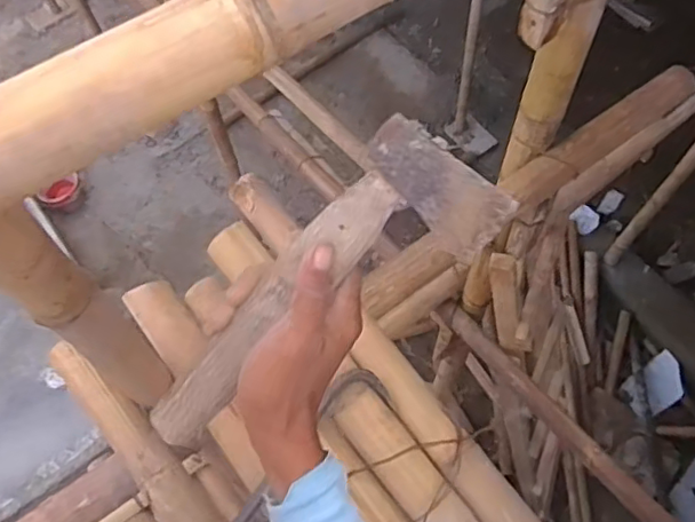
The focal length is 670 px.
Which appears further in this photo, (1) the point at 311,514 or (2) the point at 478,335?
(2) the point at 478,335

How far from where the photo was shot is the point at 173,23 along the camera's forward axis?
1.226 ft

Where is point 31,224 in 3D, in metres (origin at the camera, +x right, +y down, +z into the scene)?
(-0.237, -0.027, 0.504)

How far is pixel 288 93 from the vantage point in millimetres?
2157

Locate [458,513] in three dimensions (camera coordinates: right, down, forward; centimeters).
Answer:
(12.9, 29.3, 77.9)

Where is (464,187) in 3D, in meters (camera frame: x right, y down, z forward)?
(0.068, -0.043, 0.391)

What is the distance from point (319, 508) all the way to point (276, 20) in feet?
0.95

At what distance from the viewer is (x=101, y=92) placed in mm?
364

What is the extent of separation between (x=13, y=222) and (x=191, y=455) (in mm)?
484

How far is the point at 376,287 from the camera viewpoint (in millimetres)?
948

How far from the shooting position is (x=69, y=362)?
855 mm

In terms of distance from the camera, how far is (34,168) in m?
0.36

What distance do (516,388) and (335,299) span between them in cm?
128.4

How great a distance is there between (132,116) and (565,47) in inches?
25.03

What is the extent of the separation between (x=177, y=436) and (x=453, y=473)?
440 millimetres

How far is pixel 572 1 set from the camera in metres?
0.77

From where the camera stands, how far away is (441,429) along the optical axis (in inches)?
31.86

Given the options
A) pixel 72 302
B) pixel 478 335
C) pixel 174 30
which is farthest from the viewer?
pixel 478 335

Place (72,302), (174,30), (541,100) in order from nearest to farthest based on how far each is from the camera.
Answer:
(174,30)
(72,302)
(541,100)

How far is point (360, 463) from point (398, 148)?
20.34 inches

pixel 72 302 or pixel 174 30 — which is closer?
pixel 174 30

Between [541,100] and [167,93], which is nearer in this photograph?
[167,93]

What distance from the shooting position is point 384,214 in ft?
1.31
